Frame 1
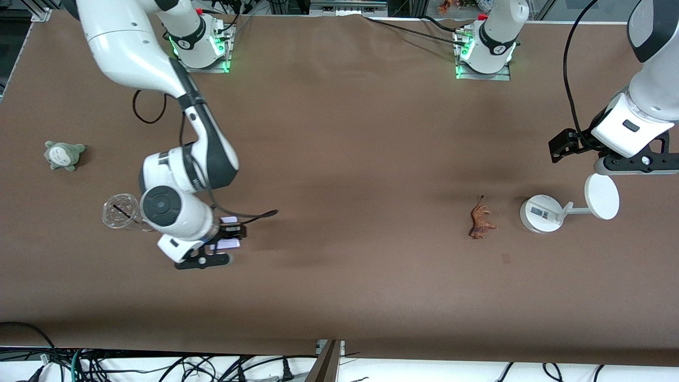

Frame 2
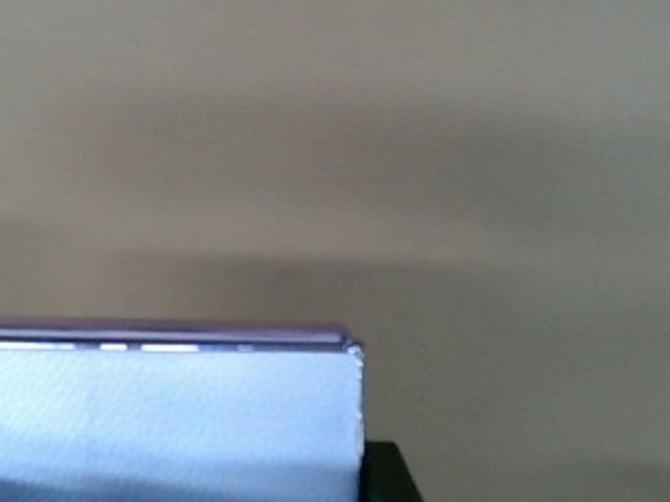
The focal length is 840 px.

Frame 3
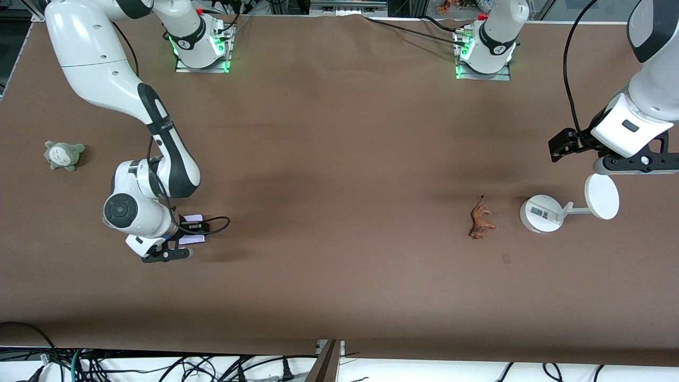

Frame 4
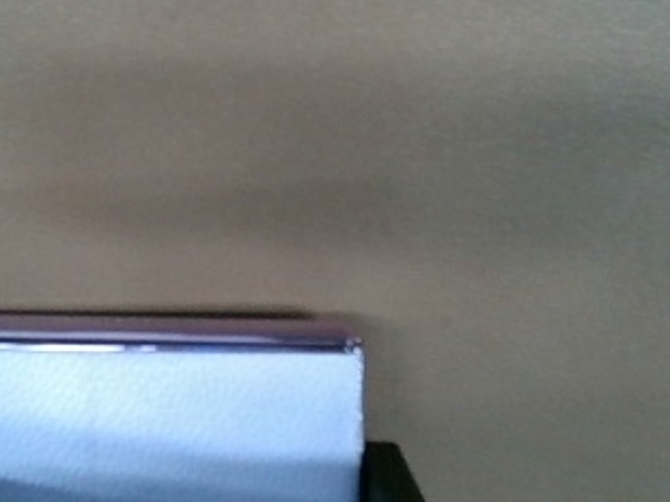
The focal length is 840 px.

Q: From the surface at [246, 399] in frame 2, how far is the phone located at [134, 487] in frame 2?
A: 0.023 meters
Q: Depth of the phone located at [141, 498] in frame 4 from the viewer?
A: 0.139 meters
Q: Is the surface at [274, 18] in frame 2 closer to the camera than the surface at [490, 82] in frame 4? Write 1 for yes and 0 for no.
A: 0
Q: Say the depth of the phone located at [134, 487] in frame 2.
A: 0.136 meters
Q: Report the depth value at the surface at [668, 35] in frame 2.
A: 0.266 meters
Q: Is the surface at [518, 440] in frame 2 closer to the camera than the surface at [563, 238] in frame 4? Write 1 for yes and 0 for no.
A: 0
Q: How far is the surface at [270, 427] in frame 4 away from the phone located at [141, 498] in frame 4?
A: 0.024 meters
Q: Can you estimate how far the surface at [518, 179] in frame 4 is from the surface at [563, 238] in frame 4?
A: 0.014 meters
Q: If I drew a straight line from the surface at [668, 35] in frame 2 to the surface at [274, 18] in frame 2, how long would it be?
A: 0.121 meters
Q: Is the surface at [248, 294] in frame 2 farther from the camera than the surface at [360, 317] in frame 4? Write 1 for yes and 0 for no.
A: 1
